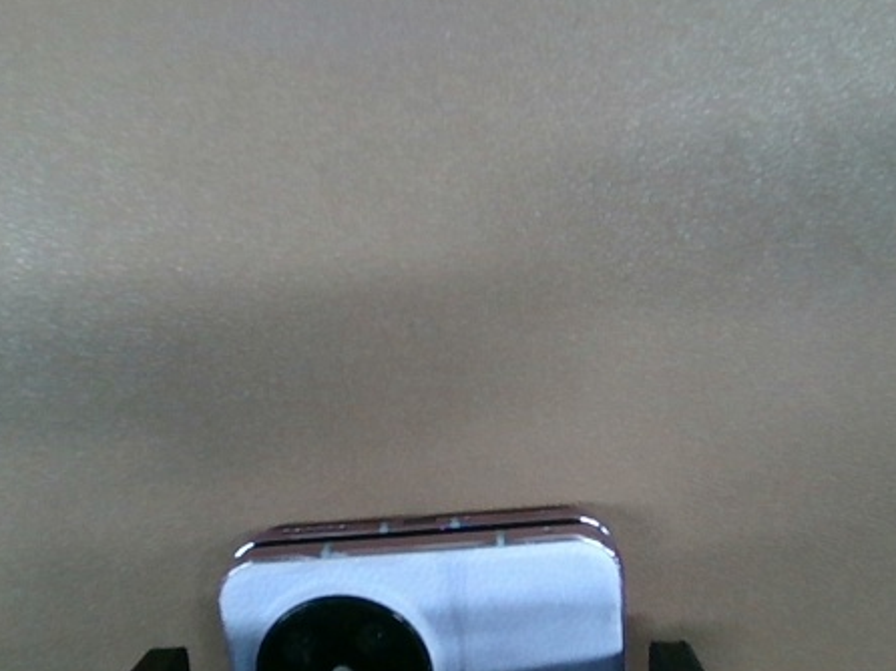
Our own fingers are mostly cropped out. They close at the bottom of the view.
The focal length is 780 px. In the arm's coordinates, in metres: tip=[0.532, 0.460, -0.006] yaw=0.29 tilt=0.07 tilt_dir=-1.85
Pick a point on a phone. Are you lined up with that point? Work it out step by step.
Phone: at (430, 661)
Going straight down, the gripper lands at: (421, 657)
Offset right in the image ≈ 0.004 m
Offset up in the image ≈ 0.013 m
Image right, in the arm's axes = (cos(yaw), sin(yaw)) = (cos(0.29), sin(0.29)) = (0.958, 0.286)
Image up, in the arm's axes = (-sin(yaw), cos(yaw)) = (-0.286, 0.958)
Move = offset right × image right + offset up × image up = 0.004 × (0.958, 0.286) + 0.013 × (-0.286, 0.958) = (0.000, 0.014) m
Goal = tip + move = (0.532, 0.460) + (0.000, 0.014) = (0.532, 0.474) m
Length of the move = √(0.000² + 0.014²) = 0.014 m
Lined up (within 0.02 m)? 0.014 < 0.02, so yes
